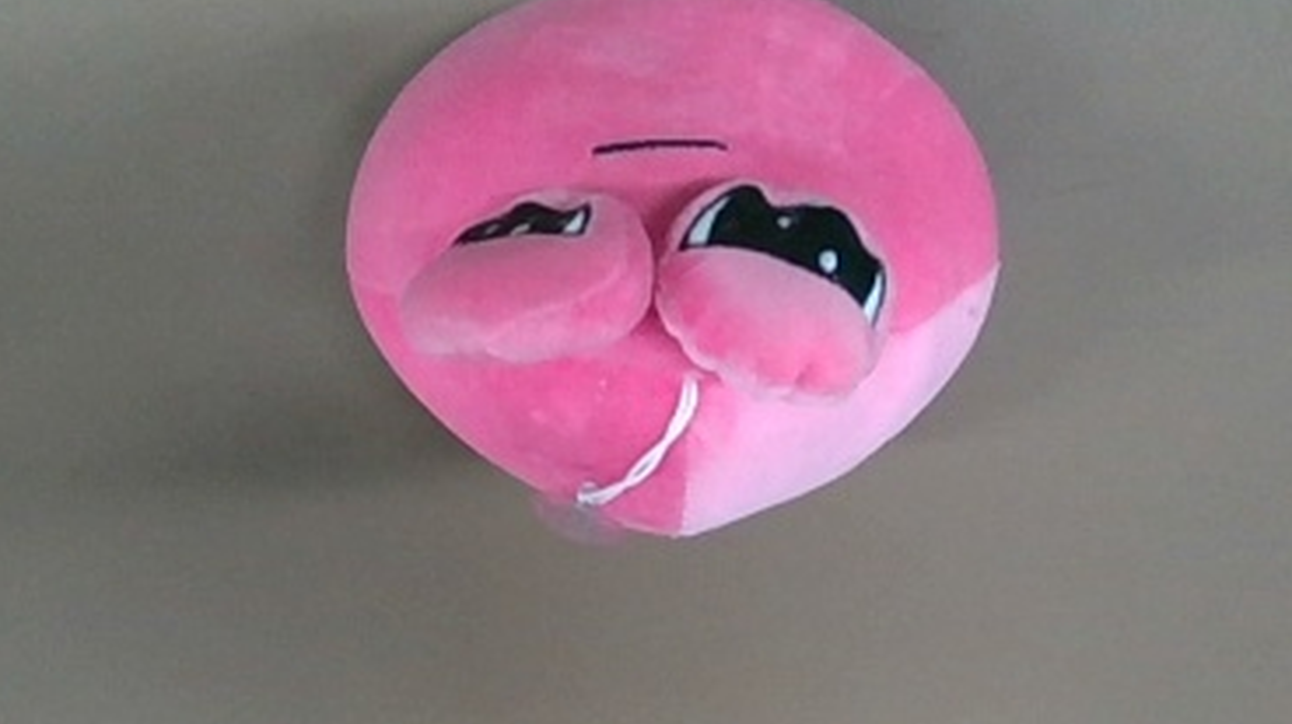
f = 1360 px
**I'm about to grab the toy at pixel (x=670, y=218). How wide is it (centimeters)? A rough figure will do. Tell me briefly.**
The estimated width of the toy at pixel (x=670, y=218) is 16 cm.

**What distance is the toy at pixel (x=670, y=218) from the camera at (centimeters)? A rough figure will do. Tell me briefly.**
The estimated depth of the toy at pixel (x=670, y=218) from the camera is 33 cm.

